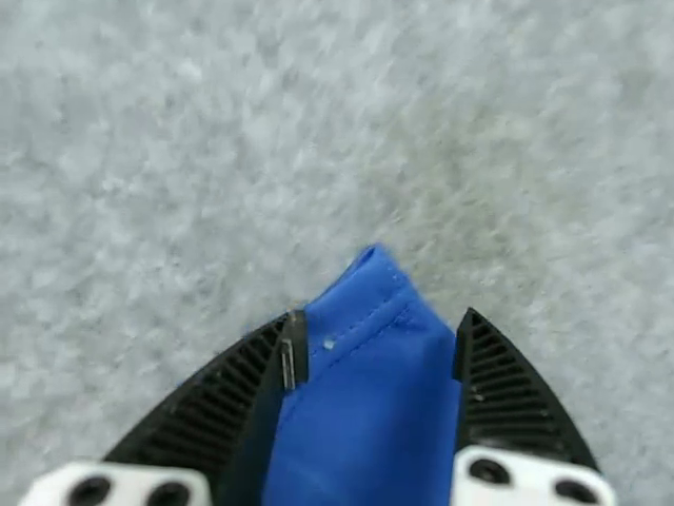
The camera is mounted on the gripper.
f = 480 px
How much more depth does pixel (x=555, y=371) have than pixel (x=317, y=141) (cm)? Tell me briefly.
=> Just about 3.2 cm.
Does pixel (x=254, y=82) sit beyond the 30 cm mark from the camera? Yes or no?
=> No
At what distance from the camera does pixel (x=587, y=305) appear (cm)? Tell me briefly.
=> Looks like 17.9 cm.
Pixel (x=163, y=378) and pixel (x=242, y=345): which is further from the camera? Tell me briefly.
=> The farther one is pixel (x=163, y=378).
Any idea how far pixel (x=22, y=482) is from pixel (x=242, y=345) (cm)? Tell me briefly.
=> Roughly 6.9 cm.
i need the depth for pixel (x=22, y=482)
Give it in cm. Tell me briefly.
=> Approximately 12.0 cm.
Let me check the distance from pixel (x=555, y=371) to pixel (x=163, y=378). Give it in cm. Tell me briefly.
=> Best guess: 13.6 cm.
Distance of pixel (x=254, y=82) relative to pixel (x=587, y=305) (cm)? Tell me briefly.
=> 14.3 cm
